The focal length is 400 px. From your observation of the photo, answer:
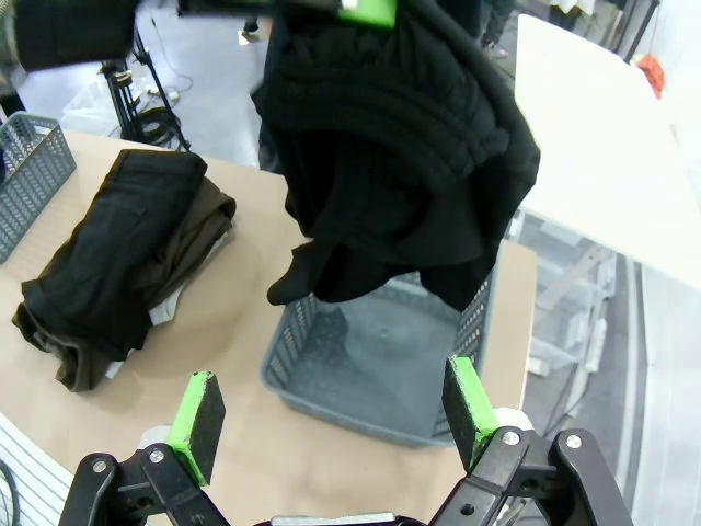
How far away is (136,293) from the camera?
1.553 ft

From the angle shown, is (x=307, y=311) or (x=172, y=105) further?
(x=172, y=105)

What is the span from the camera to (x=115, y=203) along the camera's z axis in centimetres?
52.4

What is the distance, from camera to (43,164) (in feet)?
1.978

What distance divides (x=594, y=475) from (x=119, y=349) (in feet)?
1.776

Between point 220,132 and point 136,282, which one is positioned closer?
point 136,282

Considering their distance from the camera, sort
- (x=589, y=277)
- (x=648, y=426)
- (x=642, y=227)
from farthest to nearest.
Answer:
1. (x=589, y=277)
2. (x=648, y=426)
3. (x=642, y=227)

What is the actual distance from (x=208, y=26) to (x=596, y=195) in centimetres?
330.4

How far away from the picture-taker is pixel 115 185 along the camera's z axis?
1.795 feet

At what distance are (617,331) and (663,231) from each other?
1.058 m

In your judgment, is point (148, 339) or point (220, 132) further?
point (220, 132)

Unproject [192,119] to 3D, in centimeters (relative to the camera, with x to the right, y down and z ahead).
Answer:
(-92.4, -90.0, 210.2)

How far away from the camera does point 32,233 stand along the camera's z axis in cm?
61.2

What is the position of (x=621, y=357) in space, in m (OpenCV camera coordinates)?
(1.239, 0.385, 1.491)

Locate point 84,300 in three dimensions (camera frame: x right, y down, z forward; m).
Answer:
(-0.347, 0.036, 0.443)

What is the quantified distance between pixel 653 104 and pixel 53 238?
179.7cm

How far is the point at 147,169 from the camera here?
0.542m

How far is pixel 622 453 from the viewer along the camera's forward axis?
126.5 centimetres

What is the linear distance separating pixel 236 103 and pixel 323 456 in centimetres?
222.8

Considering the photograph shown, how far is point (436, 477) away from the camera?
456 mm

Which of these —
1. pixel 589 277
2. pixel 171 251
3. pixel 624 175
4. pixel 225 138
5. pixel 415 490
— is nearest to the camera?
pixel 415 490

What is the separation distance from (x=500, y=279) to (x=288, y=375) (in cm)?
35.9

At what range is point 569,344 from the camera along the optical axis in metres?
1.455
